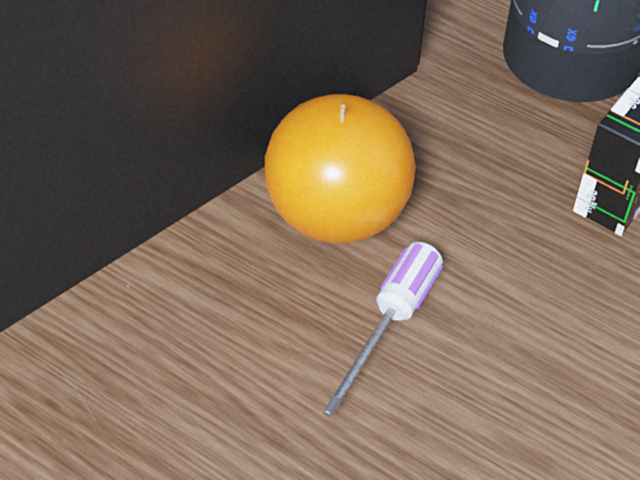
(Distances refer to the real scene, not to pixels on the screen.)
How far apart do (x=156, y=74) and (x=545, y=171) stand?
0.809 ft

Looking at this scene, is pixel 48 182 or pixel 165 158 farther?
pixel 165 158

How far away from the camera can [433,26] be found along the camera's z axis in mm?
791

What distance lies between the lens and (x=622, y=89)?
2.471 feet

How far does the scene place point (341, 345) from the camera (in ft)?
2.078

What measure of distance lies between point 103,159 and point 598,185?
0.268 m

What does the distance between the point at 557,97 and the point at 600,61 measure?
3.8 cm

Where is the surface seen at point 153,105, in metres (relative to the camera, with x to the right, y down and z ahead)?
(-0.083, -0.067, 0.606)

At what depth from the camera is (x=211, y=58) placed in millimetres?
615

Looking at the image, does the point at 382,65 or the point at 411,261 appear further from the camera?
the point at 382,65

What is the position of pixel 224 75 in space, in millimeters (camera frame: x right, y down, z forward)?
(-49, -85, 631)

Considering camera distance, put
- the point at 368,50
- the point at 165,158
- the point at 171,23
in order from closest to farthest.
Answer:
1. the point at 171,23
2. the point at 165,158
3. the point at 368,50

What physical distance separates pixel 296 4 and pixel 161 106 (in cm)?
9.1

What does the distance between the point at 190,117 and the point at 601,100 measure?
10.59 inches

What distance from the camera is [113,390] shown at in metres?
0.613

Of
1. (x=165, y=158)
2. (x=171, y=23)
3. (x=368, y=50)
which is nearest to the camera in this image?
(x=171, y=23)

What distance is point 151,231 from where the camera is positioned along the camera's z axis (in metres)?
0.672

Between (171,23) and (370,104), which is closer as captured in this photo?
(171,23)

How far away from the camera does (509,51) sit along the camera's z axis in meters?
0.761

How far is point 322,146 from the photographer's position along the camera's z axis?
0.624m

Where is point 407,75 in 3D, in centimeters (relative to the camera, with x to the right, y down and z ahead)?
(5.4, -10.2, 75.9)

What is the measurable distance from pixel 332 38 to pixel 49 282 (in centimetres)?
20.4

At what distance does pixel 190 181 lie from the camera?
668mm
